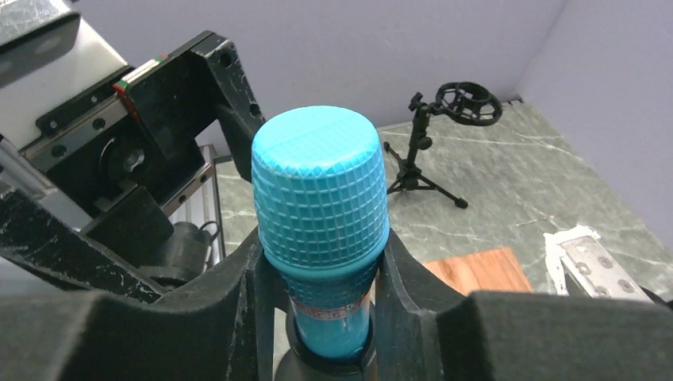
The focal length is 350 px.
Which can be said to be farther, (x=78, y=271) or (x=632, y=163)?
(x=632, y=163)

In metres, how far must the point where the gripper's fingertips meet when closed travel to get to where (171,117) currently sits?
0.110

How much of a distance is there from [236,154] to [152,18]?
14.77 inches

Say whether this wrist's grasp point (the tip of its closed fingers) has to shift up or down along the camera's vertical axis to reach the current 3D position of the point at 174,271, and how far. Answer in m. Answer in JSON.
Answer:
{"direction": "down", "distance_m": 0.071}

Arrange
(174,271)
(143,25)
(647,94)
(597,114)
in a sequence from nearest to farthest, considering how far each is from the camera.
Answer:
1. (174,271)
2. (143,25)
3. (647,94)
4. (597,114)

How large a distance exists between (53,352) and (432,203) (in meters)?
0.610

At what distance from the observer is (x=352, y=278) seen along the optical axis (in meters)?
0.108

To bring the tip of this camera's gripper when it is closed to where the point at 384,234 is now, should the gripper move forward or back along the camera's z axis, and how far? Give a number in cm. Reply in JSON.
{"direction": "back", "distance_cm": 4.0}

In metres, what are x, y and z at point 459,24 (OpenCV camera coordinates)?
(0.213, -0.301, 0.625)

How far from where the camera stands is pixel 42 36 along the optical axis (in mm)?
116

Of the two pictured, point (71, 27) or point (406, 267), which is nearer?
point (406, 267)

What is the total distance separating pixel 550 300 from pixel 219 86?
0.186 metres

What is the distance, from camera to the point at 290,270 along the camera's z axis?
0.102 m

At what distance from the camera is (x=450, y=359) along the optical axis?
0.045m

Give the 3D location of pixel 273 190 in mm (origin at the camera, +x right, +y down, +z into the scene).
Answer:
(-18, 0, 91)

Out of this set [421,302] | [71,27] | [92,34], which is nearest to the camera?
[421,302]

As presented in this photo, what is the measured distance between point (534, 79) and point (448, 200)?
39.1 cm

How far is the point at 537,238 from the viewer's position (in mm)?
575

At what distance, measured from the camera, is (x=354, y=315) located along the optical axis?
0.127 meters

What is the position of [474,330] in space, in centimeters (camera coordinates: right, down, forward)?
(1.4, 1.5, 3.6)

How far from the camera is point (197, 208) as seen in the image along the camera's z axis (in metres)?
0.588

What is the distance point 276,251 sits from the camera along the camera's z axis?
102 mm

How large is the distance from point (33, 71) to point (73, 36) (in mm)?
21

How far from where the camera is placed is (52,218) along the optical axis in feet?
0.445

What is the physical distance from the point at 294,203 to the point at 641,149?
2.371ft

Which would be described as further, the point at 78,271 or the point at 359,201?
the point at 78,271

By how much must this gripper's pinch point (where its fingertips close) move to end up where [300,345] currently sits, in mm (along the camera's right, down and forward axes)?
(-13, 51, 2)
